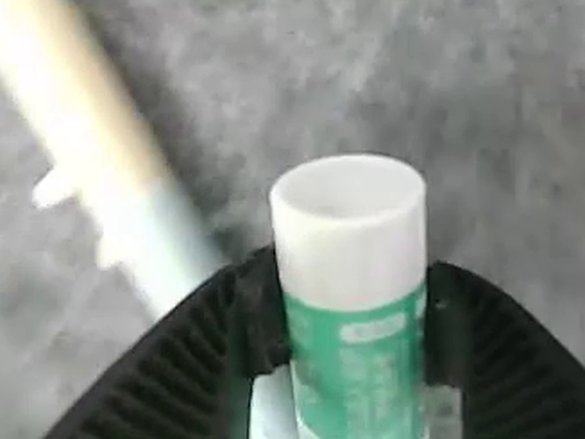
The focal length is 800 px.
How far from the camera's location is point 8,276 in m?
0.146

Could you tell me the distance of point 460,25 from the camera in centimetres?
11.6

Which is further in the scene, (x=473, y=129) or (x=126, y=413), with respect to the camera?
(x=473, y=129)

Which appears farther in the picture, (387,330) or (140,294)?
(140,294)

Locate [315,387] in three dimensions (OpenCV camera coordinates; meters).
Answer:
(0.004, 0.024, 0.121)

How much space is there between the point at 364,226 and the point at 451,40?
0.032m

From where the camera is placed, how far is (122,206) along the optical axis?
12.9 centimetres

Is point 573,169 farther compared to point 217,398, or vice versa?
point 573,169

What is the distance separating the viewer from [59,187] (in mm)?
137

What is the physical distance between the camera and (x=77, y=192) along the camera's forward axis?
13.5 cm

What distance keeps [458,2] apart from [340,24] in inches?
0.70

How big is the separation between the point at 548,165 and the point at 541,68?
17 millimetres

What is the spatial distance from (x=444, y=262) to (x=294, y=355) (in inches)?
1.18

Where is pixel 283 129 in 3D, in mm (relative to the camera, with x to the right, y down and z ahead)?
(-1, -14, 127)

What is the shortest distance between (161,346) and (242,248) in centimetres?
3.3

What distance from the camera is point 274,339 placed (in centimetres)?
11.8

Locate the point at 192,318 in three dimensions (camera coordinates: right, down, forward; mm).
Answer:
(-13, 13, 115)

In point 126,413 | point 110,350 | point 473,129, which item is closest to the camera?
point 126,413

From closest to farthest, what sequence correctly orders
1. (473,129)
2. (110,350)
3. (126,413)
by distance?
1. (126,413)
2. (473,129)
3. (110,350)

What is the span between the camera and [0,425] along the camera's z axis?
0.535ft

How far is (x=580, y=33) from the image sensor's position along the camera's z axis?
0.114 m

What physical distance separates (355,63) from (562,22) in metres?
0.032

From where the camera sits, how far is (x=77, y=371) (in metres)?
0.155
